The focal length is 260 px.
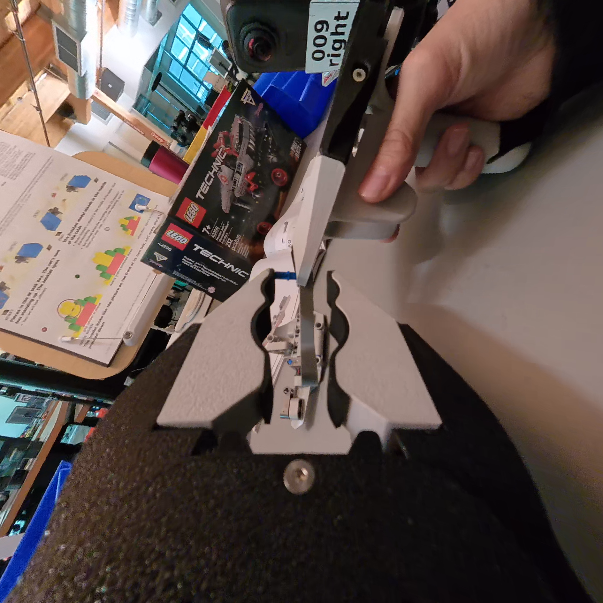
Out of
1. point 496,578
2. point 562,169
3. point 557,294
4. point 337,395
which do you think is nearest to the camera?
point 496,578

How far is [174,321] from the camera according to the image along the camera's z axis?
1899mm

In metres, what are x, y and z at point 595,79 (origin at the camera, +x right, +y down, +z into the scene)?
(0.144, -0.109, 0.125)

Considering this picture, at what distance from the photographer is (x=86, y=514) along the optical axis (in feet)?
0.159

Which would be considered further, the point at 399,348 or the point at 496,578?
the point at 399,348

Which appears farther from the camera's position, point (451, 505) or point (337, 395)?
point (337, 395)

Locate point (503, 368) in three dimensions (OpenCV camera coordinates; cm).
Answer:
(9.9, 3.3, 12.6)

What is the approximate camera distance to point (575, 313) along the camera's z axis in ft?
0.377

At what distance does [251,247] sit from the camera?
0.392 metres

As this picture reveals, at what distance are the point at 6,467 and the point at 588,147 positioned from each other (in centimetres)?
258.6

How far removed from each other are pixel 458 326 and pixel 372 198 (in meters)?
0.088

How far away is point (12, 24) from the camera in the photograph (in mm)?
3449

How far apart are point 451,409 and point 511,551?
0.028m

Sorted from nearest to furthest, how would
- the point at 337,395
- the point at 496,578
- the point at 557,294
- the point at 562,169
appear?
the point at 496,578 → the point at 337,395 → the point at 557,294 → the point at 562,169

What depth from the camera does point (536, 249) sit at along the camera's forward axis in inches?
5.39

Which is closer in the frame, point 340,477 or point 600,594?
point 340,477

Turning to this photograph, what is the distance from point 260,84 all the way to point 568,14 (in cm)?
70.3

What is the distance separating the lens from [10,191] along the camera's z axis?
40.0cm

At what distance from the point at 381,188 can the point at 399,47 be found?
0.095 meters

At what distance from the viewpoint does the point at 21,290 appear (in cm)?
37.5

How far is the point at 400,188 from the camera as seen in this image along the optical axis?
0.457 ft

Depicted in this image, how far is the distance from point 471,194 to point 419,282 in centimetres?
7.1

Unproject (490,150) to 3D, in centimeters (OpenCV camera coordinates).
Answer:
(10.9, -8.7, 14.7)
